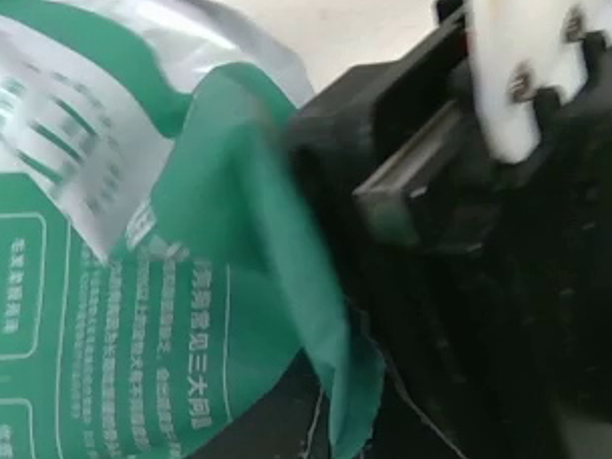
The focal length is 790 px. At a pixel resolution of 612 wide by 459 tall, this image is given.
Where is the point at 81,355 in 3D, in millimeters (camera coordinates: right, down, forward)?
(-46, 26, 166)

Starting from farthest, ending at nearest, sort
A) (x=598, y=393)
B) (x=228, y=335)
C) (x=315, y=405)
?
(x=228, y=335)
(x=598, y=393)
(x=315, y=405)

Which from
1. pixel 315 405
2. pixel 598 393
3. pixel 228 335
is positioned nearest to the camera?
pixel 315 405

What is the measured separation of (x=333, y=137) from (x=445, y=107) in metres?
0.019

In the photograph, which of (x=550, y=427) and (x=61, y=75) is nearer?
(x=550, y=427)

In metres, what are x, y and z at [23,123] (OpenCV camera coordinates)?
(-0.059, -0.022, 0.172)

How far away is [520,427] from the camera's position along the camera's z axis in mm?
127

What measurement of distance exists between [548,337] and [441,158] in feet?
0.108

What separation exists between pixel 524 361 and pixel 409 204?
3.3cm

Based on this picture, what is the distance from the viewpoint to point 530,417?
124 mm

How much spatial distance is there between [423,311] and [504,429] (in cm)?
2.7

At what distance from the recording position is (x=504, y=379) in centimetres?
12.2

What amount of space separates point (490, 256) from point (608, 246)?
1.9cm

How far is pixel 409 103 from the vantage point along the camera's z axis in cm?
11.9

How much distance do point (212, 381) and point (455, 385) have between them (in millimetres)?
56

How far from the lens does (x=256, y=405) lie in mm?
101

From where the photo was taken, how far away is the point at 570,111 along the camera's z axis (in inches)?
4.84

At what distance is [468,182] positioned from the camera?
0.109 metres

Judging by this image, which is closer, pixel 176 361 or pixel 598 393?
pixel 598 393

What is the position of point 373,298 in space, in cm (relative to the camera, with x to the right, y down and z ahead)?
(1.1, 1.1, 12.7)

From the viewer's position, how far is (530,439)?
127mm

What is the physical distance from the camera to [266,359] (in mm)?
162

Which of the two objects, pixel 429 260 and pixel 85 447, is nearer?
pixel 429 260
